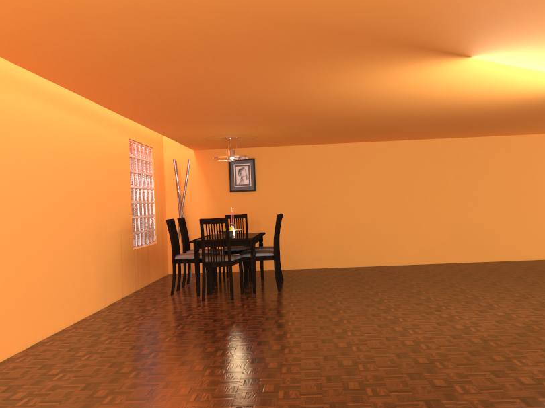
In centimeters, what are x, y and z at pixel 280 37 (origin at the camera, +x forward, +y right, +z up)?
(289, 4, 80)

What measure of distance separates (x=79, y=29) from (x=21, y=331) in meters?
2.29

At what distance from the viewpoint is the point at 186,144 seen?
7502 millimetres

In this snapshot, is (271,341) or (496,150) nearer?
(271,341)

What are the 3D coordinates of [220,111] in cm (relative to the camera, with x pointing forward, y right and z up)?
(506, -44, 78)

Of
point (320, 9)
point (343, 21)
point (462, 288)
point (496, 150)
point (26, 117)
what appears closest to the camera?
point (320, 9)

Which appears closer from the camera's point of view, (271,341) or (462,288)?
(271,341)

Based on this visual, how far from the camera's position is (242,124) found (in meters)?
5.87

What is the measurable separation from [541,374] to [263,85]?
2.40 metres

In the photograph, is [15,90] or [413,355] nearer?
[413,355]

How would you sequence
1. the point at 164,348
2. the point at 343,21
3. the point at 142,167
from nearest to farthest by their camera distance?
the point at 343,21
the point at 164,348
the point at 142,167

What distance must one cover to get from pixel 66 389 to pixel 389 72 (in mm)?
2628

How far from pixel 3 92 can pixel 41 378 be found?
1.85 meters

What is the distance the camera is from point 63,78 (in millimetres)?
3584

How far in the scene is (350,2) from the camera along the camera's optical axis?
2.41 meters

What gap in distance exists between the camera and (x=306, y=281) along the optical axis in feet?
22.6

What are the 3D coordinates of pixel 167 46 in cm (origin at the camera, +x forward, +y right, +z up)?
(296, -52, 78)

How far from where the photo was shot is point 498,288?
5.77m

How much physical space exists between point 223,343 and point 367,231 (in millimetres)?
4584

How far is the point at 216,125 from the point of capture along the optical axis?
5.89 metres

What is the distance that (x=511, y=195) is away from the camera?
26.6ft

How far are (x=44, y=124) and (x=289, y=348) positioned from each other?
2.49 m

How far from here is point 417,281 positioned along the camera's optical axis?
648 cm
